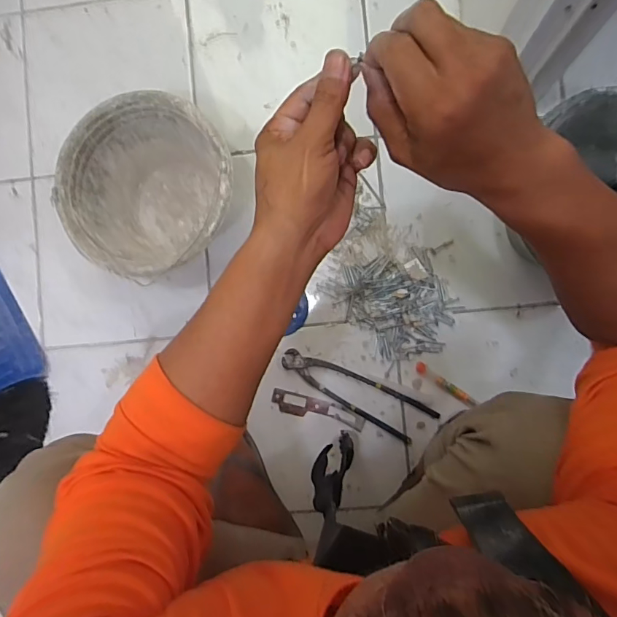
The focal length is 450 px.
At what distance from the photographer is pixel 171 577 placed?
28.4 cm

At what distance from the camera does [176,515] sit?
0.316 m

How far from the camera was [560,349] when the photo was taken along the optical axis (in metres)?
0.664

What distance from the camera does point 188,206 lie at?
75.5cm

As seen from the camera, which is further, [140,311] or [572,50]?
[140,311]

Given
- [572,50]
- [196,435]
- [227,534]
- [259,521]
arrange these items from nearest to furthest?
[196,435] < [227,534] < [572,50] < [259,521]

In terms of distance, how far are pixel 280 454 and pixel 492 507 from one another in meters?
0.474

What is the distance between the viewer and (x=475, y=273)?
0.717 metres

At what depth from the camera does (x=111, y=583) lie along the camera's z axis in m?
0.253

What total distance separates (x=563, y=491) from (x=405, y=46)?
0.298m

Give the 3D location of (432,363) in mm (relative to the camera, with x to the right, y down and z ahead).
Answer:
(198, 88, 719)

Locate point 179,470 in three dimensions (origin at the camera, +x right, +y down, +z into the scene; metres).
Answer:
(-0.100, 0.126, 0.351)

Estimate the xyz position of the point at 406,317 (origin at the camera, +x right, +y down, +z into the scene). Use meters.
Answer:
(0.155, 0.014, 0.717)

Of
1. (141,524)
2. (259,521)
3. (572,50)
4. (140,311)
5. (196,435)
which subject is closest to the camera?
(141,524)

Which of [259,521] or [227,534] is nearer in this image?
[227,534]

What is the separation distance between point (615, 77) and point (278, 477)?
82.8 centimetres

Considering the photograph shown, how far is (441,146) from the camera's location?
27.6cm

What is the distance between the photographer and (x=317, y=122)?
0.298m

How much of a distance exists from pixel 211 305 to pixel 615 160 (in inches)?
24.65

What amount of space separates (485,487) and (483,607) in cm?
30.2

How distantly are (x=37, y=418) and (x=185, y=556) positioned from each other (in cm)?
58.3

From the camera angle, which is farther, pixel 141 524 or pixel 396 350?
pixel 396 350

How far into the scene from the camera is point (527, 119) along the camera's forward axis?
0.921 ft
